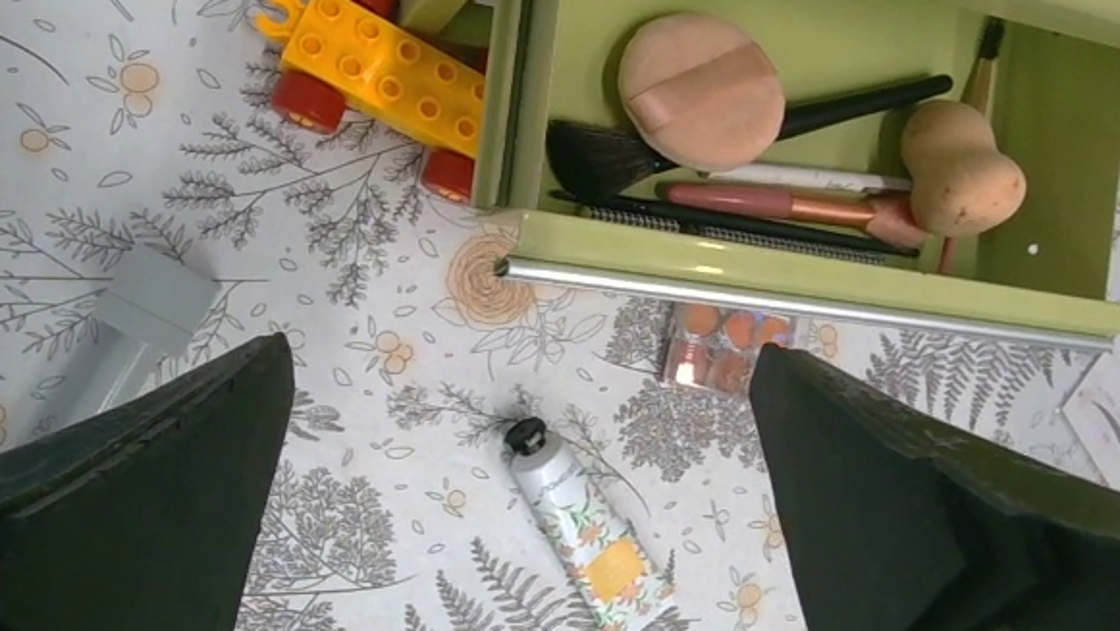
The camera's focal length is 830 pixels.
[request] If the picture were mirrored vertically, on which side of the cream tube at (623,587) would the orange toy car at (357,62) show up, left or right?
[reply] left
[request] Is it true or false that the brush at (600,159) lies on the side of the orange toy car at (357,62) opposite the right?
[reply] false
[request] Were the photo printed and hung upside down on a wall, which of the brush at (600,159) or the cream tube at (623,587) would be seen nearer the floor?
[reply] the brush
